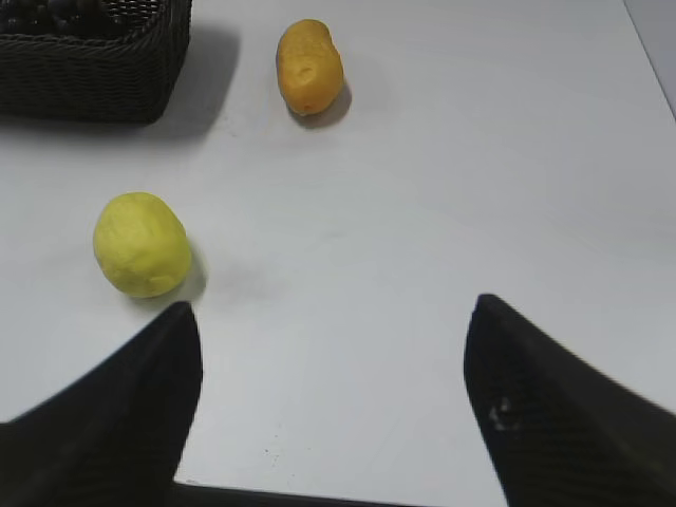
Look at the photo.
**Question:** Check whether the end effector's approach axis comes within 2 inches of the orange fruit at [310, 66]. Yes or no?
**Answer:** yes

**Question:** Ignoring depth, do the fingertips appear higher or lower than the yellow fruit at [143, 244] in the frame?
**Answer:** lower

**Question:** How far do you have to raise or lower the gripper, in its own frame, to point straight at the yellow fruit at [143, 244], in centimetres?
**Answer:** 8 centimetres down

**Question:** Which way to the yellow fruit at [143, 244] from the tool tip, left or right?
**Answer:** left

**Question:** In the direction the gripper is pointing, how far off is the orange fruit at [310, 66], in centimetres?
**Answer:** 41 centimetres

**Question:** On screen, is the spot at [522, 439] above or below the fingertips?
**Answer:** below

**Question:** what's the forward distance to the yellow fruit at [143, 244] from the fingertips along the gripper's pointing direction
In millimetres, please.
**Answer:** 225 millimetres

